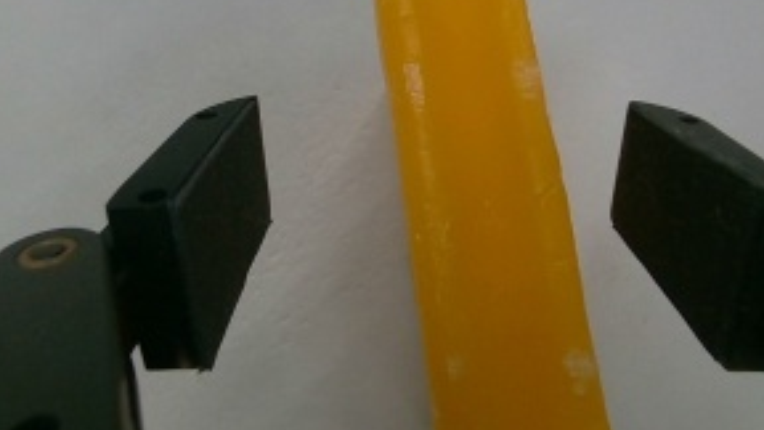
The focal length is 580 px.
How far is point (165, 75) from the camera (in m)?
0.177
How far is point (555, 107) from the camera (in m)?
0.175
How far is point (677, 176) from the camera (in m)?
0.089
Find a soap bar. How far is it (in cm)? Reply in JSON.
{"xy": [518, 404], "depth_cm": 9.4}
